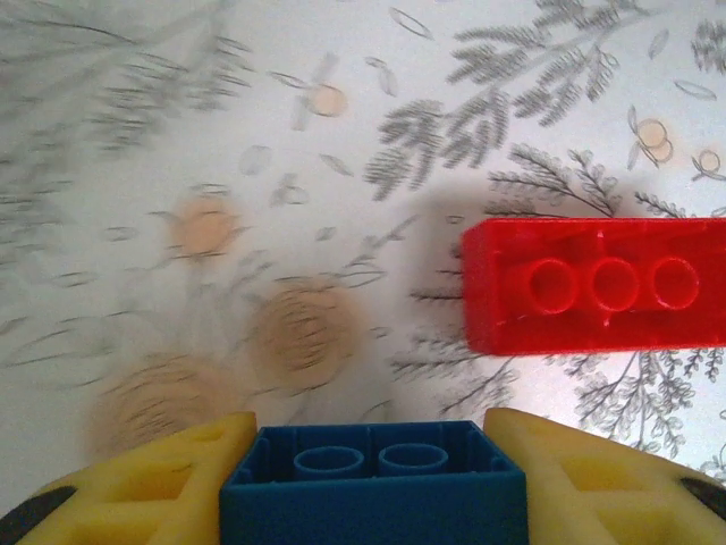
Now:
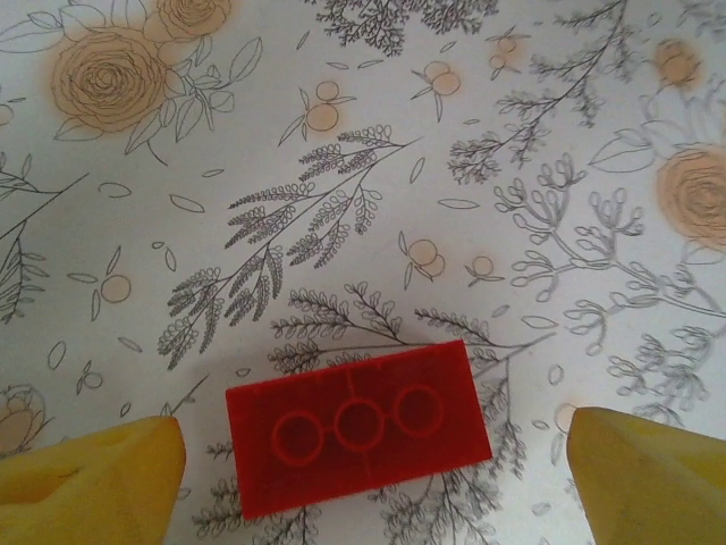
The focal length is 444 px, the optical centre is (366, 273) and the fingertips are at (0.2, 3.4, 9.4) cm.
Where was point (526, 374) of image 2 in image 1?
out of view
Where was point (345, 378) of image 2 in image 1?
[605, 235]
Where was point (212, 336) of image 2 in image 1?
[425, 175]
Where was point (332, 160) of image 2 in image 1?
[571, 11]
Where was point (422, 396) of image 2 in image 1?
[678, 270]
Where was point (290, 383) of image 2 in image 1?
[551, 227]
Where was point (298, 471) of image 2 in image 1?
[544, 320]
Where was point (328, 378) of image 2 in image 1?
[589, 231]
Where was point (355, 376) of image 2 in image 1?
[616, 235]
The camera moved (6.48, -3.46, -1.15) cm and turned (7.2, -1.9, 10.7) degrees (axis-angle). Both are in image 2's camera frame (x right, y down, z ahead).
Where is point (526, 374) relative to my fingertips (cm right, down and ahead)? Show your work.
In image 1: out of view, so can't triangulate
Depth ≈ 14.0 cm
Right of the camera = (x − centre x) × depth / focal length = (526 − 366) × 14.0 / 444 = 5.0 cm
Down from the camera = (y − centre y) × depth / focal length = (374 − 273) × 14.0 / 444 = 3.2 cm
From the fingertips = (right, down, depth) − fingertips = (5.0, 3.2, 14.0) − (0.2, 3.4, 9.4) = (4.8, -0.2, 4.6) cm
Between the fingers? no
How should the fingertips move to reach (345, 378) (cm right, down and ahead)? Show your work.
In image 1: (605, 235)
Lens distortion: small
Corrected for the turn = (605, 235) rotated by (-7.2, 1.9, -10.7) degrees = (616, 245)
Parallax in x = 616 − 345 = 271 px
Pixels from centre = 616 − 366 = 250 px
Depth = (focal length × move right − pixels from centre × move ahead) / parallax = (444 × 6.48 − 250 × (-1.15)) / 271 = (2877.12 − (-287.5)) / 271 = 3164.62 / 271 = 11.7 cm
Right of the camera = (x − centre x) × depth / focal length = (345 − 366) × 11.7 / 444 = -0.6 cm
Down from the camera = (y − centre y) × depth / focal length = (378 − 273) × 11.7 / 444 = 2.8 cm
From the fingertips = (right, down, depth) − fingertips = (-0.6, 2.8, 11.7) − (0.2, 3.4, 9.4) = (-0.8, -0.6, 2.3) cm
Between the fingers? no
